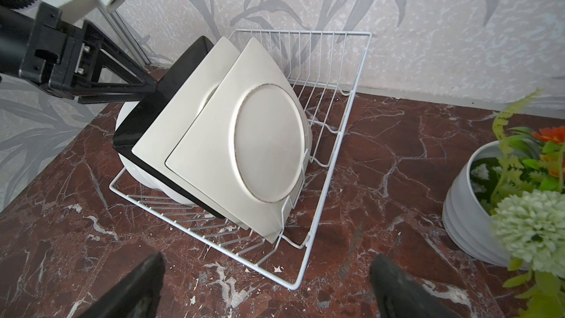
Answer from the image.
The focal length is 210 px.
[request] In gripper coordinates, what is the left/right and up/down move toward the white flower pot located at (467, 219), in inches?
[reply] 9.5 inches right, then 3.8 inches down.
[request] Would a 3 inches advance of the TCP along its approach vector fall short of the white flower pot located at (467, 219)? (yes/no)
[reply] Yes.
